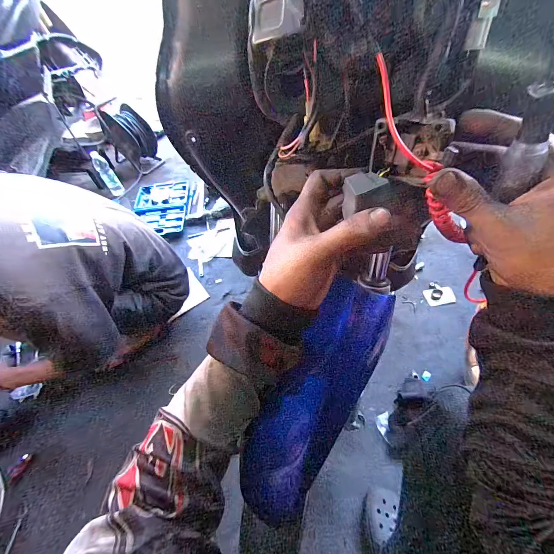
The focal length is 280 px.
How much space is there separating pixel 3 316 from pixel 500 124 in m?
0.775

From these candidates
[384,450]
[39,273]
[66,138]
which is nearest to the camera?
[39,273]

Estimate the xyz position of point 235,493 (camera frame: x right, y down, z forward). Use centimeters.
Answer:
(-4.4, 23.0, 30.0)

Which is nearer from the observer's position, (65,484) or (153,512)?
(153,512)

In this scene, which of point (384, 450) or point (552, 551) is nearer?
point (552, 551)

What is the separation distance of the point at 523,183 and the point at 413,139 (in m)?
0.084

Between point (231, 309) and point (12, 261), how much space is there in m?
0.485

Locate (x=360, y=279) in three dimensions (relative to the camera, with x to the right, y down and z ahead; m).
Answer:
(0.117, 0.003, 0.396)

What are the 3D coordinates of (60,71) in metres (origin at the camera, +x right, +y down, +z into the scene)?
(-0.946, -0.900, 1.238)

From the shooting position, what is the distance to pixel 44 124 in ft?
3.847

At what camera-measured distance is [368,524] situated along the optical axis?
24.49 inches

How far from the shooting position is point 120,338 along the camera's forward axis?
30.19 inches

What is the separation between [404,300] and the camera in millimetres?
1032

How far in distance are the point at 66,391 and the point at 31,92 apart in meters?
1.147

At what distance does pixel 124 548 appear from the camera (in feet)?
0.724

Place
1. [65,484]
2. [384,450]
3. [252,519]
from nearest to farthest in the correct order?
[252,519]
[384,450]
[65,484]

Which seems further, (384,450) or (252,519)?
(384,450)

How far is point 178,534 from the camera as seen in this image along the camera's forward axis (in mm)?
250

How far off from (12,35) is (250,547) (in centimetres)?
167.0

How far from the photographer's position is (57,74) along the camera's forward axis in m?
1.227

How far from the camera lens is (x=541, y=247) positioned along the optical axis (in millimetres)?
191

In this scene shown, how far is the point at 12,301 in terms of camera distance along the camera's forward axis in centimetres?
51.3

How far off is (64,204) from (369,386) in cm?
90.0
